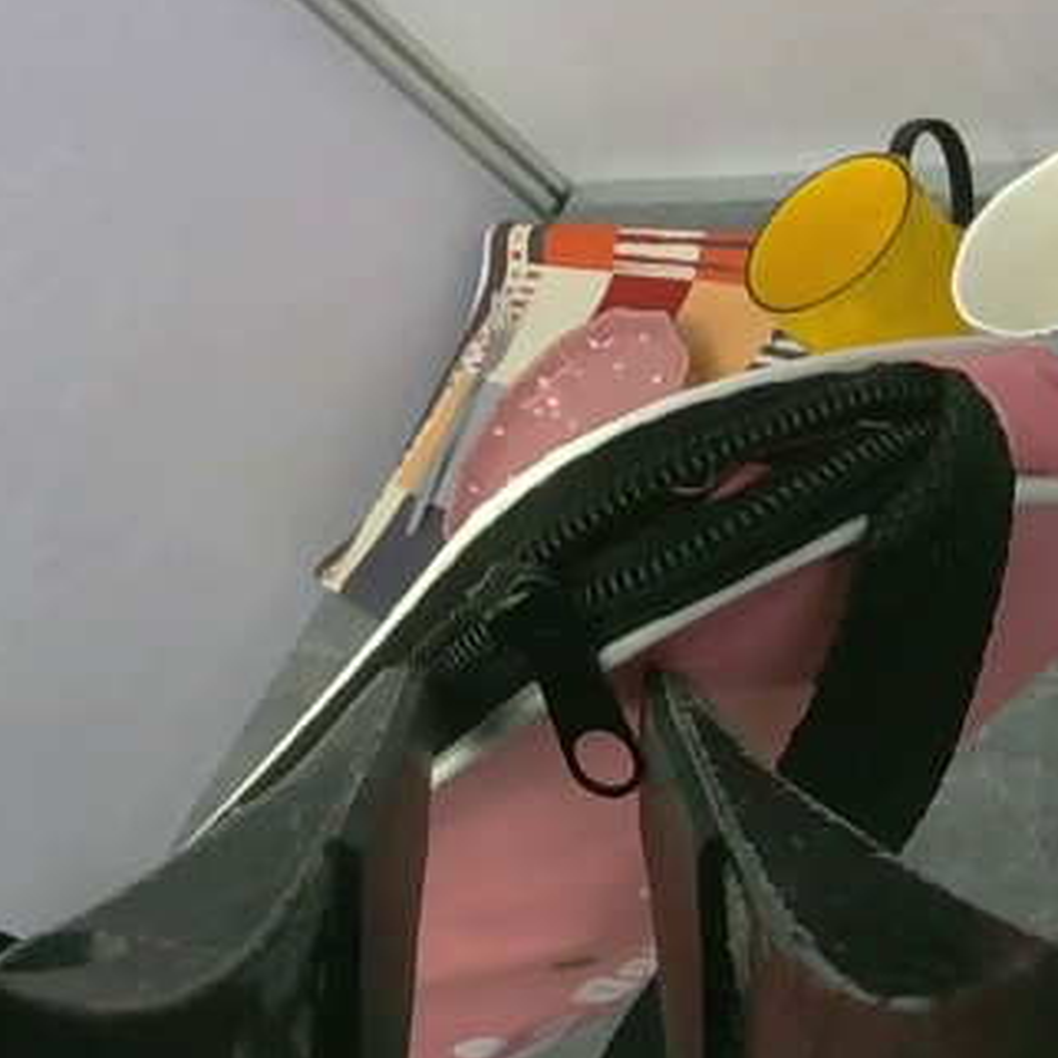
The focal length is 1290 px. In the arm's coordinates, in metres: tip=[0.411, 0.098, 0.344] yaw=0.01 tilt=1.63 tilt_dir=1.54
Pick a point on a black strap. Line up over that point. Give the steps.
Black strap: at (871, 746)
Going straight down, the gripper lands at: (537, 697)
Gap right in the image ≈ 0.023 m
Gap up in the image ≈ 0.000 m
Image right, in the arm's axes = (cos(yaw), sin(yaw)) = (cos(0.01), sin(0.01)) = (1.000, 0.010)
Image up, in the arm's axes = (-sin(yaw), cos(yaw)) = (-0.010, 1.000)
Move = gap right × image right + gap up × image up = 0.023 × (1.000, 0.010) + 0.000 × (-0.010, 1.000) = (0.023, 0.000) m
Goal = tip + move = (0.411, 0.098) + (0.023, 0.000) = (0.434, 0.098) m
Distance to move = √(0.023² + 0.000²) = 0.023 m
Already lined up (within 0.02 m)? 0.023 ≥ 0.02, so no
